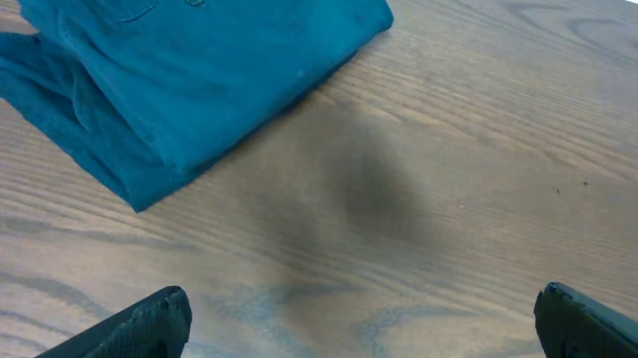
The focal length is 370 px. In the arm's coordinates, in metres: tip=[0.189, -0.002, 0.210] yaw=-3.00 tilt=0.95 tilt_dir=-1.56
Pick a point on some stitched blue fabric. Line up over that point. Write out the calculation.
Stitched blue fabric: pixel (172, 54)
Where the gripper would land: (311, 344)
Error right in the image ≈ -0.132 m
Error up in the image ≈ 0.209 m
Image right, in the arm's axes = (cos(yaw), sin(yaw)) = (cos(-3.00), sin(-3.00)) = (-0.990, -0.141)
Image up, in the arm's axes = (-sin(yaw), cos(yaw)) = (0.141, -0.990)
Move = error right × image right + error up × image up = -0.132 × (-0.990, -0.141) + 0.209 × (0.141, -0.990) = (0.160, -0.188) m
New position = tip + move = (0.189, -0.002) + (0.160, -0.188) = (0.349, -0.190) m
Length of the move = √(0.160² + (-0.188)²) = 0.247 m
Lined up before moving (within 0.02 m)? 0.247 ≥ 0.02, so no
